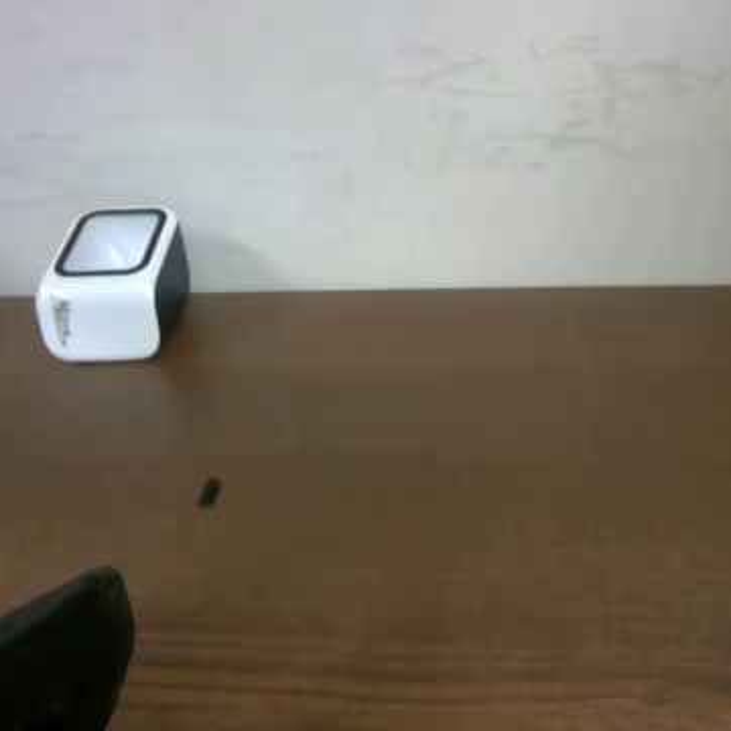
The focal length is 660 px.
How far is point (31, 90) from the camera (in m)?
0.55
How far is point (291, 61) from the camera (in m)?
0.54
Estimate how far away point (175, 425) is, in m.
0.44
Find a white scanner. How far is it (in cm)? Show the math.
Location: (110, 285)
Opposite edges: (38, 287), (186, 282)
Size in pixels = sqrt((186 - 38)**2 + (287 - 282)**2) = 148 px
Actual size ~ 11.2 cm
Distance from the camera = focal length * actual size / size in pixels = 660 * 11.2 / 148 = 49.9 cm
